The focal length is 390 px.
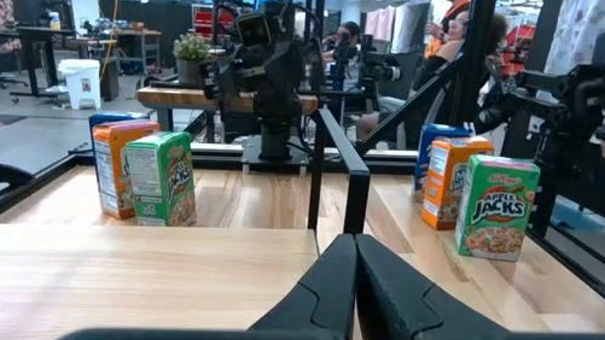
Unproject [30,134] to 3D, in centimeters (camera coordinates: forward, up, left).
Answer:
(338.8, 29.6, 227.7)

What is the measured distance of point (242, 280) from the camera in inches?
13.27

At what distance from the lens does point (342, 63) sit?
6.579 feet

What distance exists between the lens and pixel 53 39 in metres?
4.360

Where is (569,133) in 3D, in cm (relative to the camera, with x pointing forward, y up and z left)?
(71.7, 7.0, -50.8)

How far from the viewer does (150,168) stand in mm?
467

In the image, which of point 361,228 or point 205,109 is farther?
point 205,109

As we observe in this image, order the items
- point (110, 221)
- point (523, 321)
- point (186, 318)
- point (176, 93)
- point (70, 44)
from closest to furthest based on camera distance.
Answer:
point (186, 318), point (523, 321), point (110, 221), point (176, 93), point (70, 44)

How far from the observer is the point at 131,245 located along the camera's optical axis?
15.14 inches

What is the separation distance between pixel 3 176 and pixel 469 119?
0.768 m

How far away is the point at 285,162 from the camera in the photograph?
0.744 metres

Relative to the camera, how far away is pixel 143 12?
423.7 cm

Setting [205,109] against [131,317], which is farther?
[205,109]

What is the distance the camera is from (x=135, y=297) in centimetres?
31.1

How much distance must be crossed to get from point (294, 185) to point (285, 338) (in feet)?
2.141

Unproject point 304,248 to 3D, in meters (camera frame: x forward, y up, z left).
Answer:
(0.395, -0.080, -0.003)

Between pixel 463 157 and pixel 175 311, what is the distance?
40.3 cm

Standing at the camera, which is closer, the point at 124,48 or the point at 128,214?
the point at 128,214

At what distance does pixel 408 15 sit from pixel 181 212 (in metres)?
3.437

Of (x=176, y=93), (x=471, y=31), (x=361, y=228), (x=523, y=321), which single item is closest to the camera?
(x=361, y=228)

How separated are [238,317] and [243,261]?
81mm

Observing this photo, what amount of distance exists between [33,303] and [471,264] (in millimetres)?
433

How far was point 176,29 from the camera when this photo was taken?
4.246 metres
